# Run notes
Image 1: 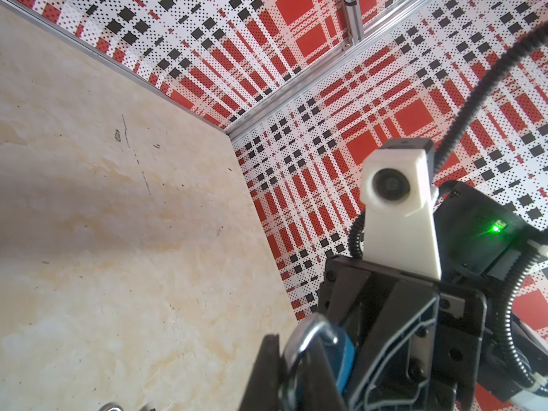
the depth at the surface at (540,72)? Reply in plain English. Along the camera's viewing axis, the surface at (540,72) is 53.7 cm out.
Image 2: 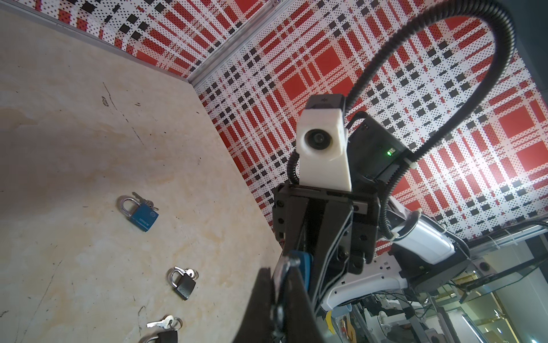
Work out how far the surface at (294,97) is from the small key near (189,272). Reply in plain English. Measured point to point, the surface at (294,97) and the small key near (189,272) are 61.5 cm apart.
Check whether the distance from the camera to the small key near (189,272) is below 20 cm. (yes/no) no
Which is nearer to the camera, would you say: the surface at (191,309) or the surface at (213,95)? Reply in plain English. Between the surface at (191,309) and the surface at (213,95), the lens is nearest to the surface at (191,309).
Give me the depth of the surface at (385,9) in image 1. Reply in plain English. The distance from the camera to the surface at (385,9) in image 1 comes out to 65.8 cm.
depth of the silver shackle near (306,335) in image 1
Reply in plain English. From the lens, the silver shackle near (306,335) in image 1 is about 8.3 cm away.
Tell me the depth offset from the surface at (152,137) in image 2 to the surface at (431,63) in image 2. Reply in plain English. The surface at (431,63) in image 2 is more remote from the camera than the surface at (152,137) in image 2 by 16.4 cm.
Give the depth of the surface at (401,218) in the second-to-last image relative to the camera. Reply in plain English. The surface at (401,218) in the second-to-last image lies at roughly 15.6 cm from the camera.
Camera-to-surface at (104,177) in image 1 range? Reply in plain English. The surface at (104,177) in image 1 is at a depth of 37.6 cm.
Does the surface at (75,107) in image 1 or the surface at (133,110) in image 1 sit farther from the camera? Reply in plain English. Of the pair the surface at (75,107) in image 1 and the surface at (133,110) in image 1, the one farther out is the surface at (133,110) in image 1.
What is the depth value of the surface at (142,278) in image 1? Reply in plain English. The camera sees the surface at (142,278) in image 1 at a depth of 35.7 cm.
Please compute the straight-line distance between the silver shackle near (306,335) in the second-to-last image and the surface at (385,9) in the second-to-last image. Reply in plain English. The 3D distance between the silver shackle near (306,335) in the second-to-last image and the surface at (385,9) in the second-to-last image comes to 82.4 cm.
